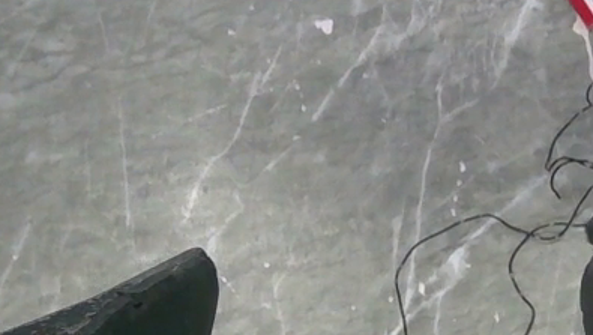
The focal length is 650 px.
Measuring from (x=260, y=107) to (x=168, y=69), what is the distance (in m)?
0.067

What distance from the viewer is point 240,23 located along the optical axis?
458mm

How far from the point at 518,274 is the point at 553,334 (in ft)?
0.136

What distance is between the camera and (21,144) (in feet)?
1.476

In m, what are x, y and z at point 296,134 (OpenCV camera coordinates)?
(0.002, -0.021, 0.429)

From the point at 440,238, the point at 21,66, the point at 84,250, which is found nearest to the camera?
the point at 440,238

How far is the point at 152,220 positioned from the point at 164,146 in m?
0.048

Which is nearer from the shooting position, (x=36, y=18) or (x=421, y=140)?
(x=421, y=140)

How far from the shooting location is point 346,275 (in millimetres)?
397

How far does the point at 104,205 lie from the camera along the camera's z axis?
0.430 metres

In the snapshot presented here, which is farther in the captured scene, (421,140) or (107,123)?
(107,123)

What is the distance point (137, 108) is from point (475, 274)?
24.2cm

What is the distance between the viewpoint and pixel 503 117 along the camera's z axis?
0.414 m

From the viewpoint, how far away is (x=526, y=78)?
42.0 cm

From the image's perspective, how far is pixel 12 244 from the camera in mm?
430

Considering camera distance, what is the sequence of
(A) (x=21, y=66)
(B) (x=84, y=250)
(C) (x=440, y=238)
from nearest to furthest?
(C) (x=440, y=238)
(B) (x=84, y=250)
(A) (x=21, y=66)

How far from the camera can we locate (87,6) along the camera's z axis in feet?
1.561

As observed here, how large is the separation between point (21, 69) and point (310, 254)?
0.228 m

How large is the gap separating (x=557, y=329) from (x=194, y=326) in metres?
0.297

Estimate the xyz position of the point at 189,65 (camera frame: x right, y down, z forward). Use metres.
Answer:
(-0.067, -0.067, 0.453)

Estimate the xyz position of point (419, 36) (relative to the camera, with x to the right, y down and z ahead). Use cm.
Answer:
(8.5, -8.9, 43.9)

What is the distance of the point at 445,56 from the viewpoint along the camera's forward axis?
43.2 centimetres

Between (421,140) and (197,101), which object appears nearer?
(421,140)
